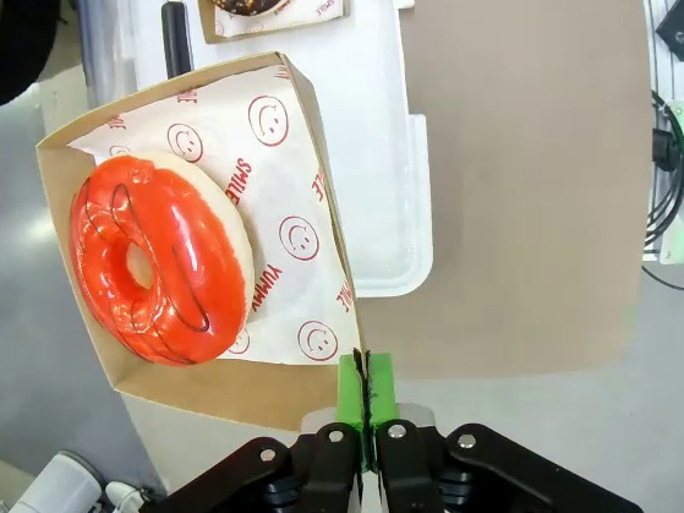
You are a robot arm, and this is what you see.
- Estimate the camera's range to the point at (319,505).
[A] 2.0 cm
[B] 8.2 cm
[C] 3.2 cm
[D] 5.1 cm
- B
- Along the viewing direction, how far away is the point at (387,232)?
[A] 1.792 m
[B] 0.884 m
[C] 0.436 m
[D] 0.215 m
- C
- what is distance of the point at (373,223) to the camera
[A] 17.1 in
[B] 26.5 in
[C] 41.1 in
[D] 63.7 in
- A
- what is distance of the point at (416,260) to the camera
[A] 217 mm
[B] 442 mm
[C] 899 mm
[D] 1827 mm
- B
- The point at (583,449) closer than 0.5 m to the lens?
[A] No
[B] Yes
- A
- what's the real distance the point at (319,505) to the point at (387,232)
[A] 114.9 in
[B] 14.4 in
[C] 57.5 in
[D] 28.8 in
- B
